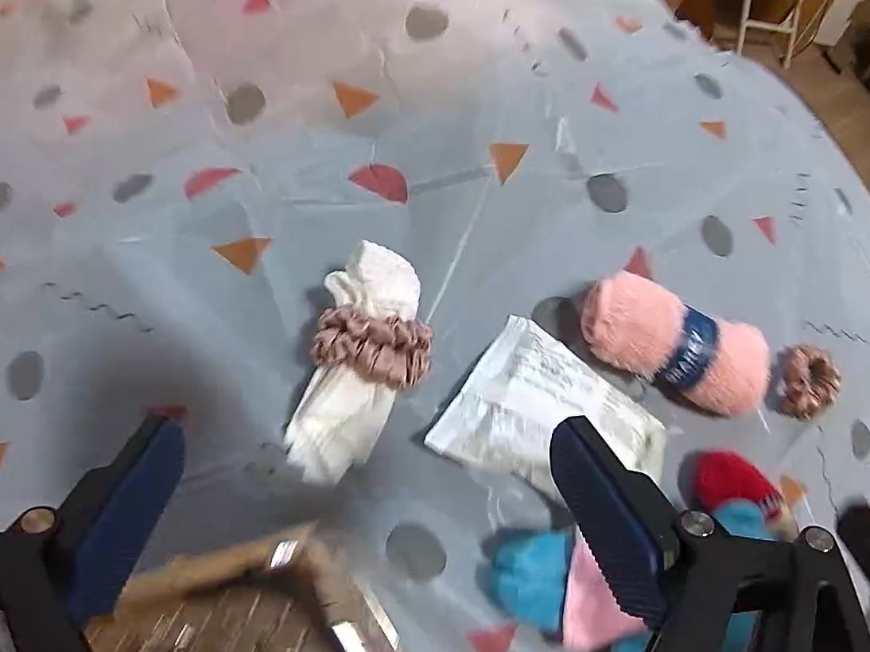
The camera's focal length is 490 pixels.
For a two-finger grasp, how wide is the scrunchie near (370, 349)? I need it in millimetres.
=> 29 mm wide.
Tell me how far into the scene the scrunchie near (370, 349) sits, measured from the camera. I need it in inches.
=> Approximately 8.5 in.
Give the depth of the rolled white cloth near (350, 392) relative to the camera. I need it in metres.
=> Its depth is about 0.218 m.
